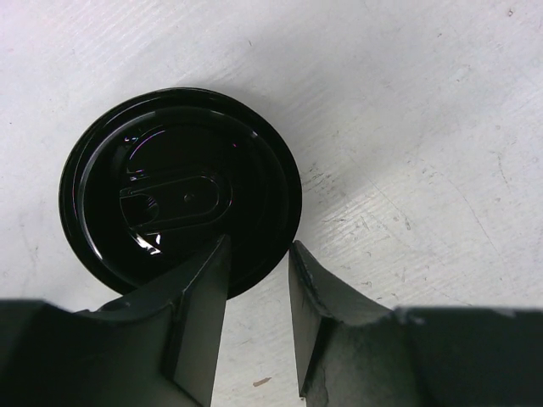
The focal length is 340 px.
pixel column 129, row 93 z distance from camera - 14.9 centimeters
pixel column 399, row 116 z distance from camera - 14.9 centimeters
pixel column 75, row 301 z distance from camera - 18.7 centimeters
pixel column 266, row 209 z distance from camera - 14.8 centimeters
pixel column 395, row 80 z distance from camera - 14.4 centimeters
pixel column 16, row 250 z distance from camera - 17.7 centimeters
